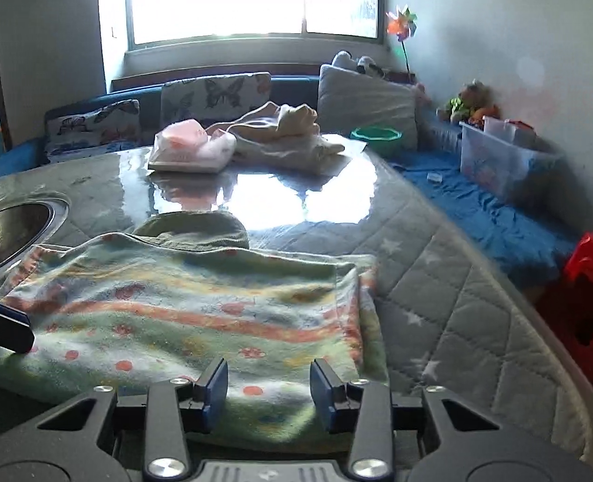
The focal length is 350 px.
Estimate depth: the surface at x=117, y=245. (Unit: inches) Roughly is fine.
I'd estimate 10 inches.
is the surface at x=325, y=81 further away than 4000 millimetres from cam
No
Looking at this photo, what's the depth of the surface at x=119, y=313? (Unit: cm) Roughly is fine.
I'd say 20 centimetres.
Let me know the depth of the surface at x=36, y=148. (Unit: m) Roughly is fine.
The camera is 1.57 metres from the surface at x=36, y=148.
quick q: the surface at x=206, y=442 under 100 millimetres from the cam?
No
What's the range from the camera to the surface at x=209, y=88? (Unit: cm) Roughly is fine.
The depth is 176 centimetres.
